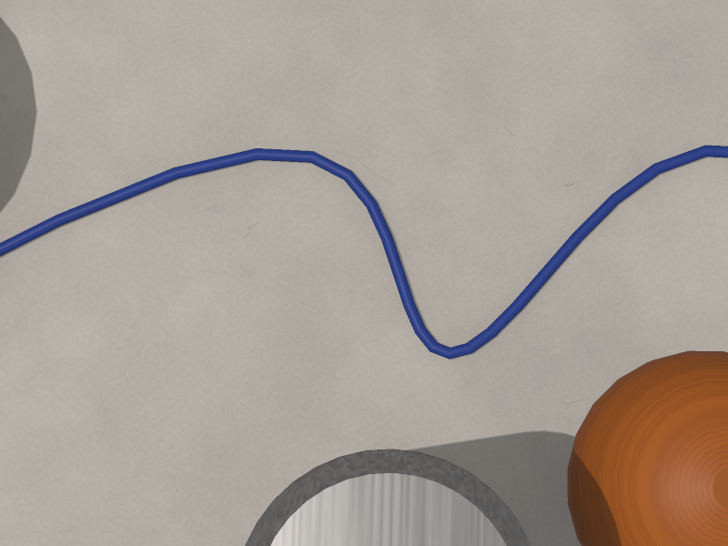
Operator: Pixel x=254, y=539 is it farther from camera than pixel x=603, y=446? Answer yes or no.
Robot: no
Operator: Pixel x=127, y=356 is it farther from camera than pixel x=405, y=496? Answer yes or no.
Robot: yes
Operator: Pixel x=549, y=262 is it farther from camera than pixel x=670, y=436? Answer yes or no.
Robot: yes
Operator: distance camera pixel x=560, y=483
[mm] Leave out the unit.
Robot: 395
